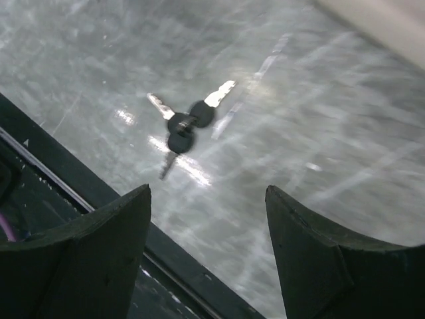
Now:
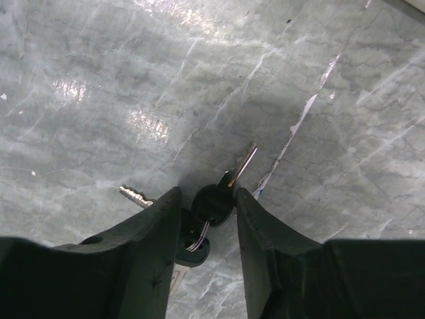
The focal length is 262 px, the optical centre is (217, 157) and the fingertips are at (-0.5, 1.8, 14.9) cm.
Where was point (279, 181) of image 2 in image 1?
[246, 108]
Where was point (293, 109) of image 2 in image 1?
[260, 62]
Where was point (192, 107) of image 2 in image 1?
[202, 54]
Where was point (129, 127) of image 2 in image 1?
[164, 61]
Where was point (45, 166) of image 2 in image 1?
[112, 79]
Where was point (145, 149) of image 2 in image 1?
[170, 75]
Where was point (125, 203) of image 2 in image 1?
[150, 108]
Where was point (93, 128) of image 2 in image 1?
[145, 59]
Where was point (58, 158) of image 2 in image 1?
[120, 75]
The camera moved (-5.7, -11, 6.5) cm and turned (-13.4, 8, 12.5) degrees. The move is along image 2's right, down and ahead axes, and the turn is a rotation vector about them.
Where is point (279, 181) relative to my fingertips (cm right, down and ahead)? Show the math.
Same point in image 1: (246, 108)
Lens distortion: small
Corrected for the turn = (246, 108) rotated by (13.4, -8, -12.5) degrees = (191, 39)
Disparity in y = 39 − 181 = -142 px
Pixels from centre = 39 − 157 = -118 px
Depth = (focal length × move down − pixels from centre × move ahead) ÷ disparity = (262 × (-11) − (-118) × 6.5) ÷ (-142) = (-2882 − (-767)) ÷ (-142) = -2115 ÷ (-142) = 14.9 cm
Right of the camera = (x − centre x) × depth ÷ focal length = (279 − 217) × 14.9 ÷ 262 = 3.5 cm
Down from the camera = (y − centre y) × depth ÷ focal length = (181 − 157) × 14.9 ÷ 262 = 1.4 cm
From the fingertips = (right, down, depth) − fingertips = (3.5, 1.4, 14.9) − (-0.5, 1.8, 14.9) = (4.0, -0.4, 0.0) cm
Is that point where the fingertips would close? maybe
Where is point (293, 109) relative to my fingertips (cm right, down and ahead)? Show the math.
Same point in image 1: (260, 62)
Lens distortion: small
Corrected for the turn = (260, 62) rotated by (13.4, -8, -12.5) degrees = (195, -18)
Disparity in y = -18 − 109 = -127 px
Pixels from centre = -18 − 157 = -175 px
Depth = (focal length × move down − pixels from centre × move ahead) ÷ disparity = (262 × (-11) − (-175) × 6.5) ÷ (-127) = (-2882 − (-1137.5)) ÷ (-127) = -1744.5 ÷ (-127) = 13.7 cm
Right of the camera = (x − centre x) × depth ÷ focal length = (293 − 217) × 13.7 ÷ 262 = 4.0 cm
Down from the camera = (y − centre y) × depth ÷ focal length = (109 − 157) × 13.7 ÷ 262 = -2.5 cm
From the fingertips = (right, down, depth) − fingertips = (4.0, -2.5, 13.7) − (-0.5, 1.8, 14.9) = (4.5, -4.3, -1.2) cm
Is that point where the fingertips would close? no
